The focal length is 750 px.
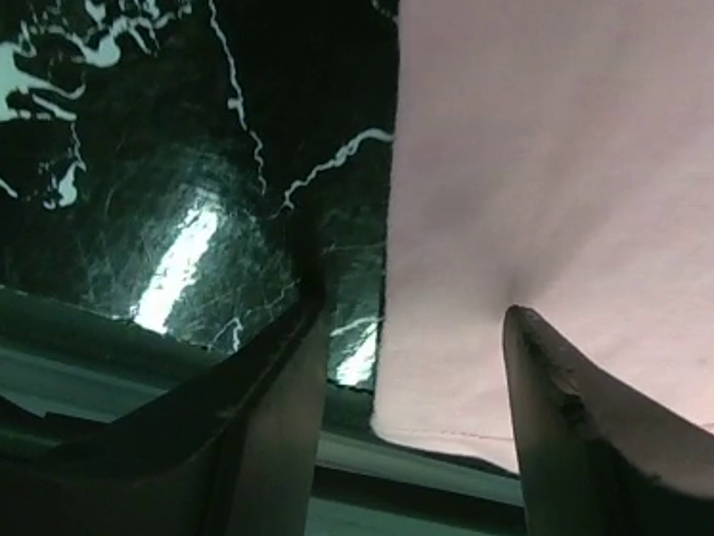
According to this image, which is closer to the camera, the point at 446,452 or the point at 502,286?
the point at 502,286

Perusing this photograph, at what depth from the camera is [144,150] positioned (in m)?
0.124

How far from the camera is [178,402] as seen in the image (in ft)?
0.318

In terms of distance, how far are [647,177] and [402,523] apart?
127 millimetres

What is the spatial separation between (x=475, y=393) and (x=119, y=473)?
0.386 ft

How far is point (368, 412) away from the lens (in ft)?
0.585

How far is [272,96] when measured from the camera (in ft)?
0.386

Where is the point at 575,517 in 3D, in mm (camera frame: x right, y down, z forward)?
(26, 29, 87)

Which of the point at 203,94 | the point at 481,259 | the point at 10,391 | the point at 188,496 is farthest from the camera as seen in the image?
the point at 10,391

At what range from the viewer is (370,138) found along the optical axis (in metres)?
0.124

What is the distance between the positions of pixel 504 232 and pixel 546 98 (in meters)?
0.029

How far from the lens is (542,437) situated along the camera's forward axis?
111mm

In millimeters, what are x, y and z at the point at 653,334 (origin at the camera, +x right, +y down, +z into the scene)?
(67, 15, 163)

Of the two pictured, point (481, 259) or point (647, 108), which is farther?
point (481, 259)

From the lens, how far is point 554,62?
11.5 centimetres

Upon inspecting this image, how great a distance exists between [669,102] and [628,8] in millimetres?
20

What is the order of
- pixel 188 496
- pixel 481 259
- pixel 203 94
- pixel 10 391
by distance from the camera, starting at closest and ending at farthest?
pixel 188 496
pixel 203 94
pixel 481 259
pixel 10 391

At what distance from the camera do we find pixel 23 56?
0.366 feet

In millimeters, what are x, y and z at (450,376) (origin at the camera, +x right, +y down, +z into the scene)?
(21, 24, 169)

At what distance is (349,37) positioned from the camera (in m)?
0.111

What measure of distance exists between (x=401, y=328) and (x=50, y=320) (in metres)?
0.070

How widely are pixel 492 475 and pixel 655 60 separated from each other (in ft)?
0.428

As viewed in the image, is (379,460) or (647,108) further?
(379,460)
